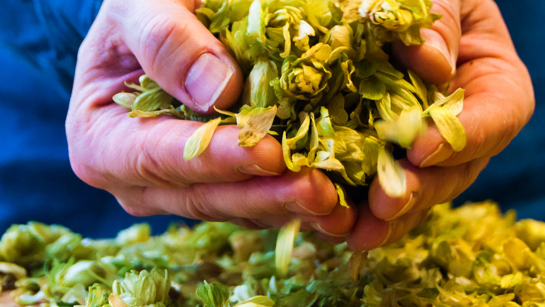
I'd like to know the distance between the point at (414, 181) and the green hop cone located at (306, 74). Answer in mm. about 48 millimetres
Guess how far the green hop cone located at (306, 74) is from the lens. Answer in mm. about 172 millimetres
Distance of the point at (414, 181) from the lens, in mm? about 181 millimetres
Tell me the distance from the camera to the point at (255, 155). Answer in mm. about 170 millimetres
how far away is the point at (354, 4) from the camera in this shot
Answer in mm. about 177 millimetres
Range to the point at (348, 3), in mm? about 179 millimetres
